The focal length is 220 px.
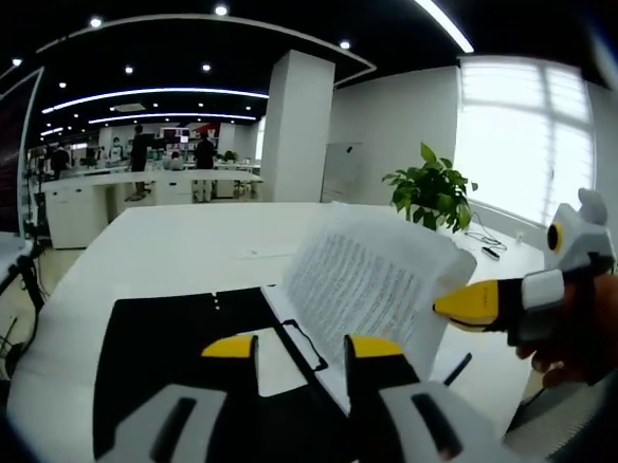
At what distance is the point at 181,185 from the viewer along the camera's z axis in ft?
6.390

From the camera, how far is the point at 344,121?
360.6 centimetres

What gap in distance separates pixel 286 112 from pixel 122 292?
2799 millimetres

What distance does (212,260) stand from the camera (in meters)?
0.461

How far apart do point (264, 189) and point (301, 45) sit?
2.310 m

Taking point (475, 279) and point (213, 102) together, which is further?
point (213, 102)

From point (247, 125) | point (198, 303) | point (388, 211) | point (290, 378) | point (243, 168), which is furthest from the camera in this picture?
point (247, 125)

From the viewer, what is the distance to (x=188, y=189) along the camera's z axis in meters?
1.994

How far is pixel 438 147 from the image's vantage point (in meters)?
2.222

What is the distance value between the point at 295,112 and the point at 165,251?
105.76 inches

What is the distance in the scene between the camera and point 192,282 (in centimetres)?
36.4

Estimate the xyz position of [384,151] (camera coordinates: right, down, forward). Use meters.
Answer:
(1.091, -1.146, 2.933)

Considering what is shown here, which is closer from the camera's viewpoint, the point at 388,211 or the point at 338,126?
the point at 388,211

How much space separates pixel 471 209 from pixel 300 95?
8.219 feet

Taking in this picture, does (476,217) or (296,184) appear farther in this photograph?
(296,184)

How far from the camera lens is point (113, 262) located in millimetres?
359

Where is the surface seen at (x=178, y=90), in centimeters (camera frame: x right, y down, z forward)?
(-280.1, -308.4, 349.4)

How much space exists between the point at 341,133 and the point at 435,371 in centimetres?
400.3

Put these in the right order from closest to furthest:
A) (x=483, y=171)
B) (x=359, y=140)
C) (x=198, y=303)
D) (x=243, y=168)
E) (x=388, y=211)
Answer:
(x=198, y=303) < (x=388, y=211) < (x=483, y=171) < (x=359, y=140) < (x=243, y=168)

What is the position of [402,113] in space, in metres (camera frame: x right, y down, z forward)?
(1.314, -1.641, 2.600)

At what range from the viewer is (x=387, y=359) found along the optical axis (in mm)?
80

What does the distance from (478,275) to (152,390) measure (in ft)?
2.593

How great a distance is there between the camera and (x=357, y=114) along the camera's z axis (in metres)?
3.345
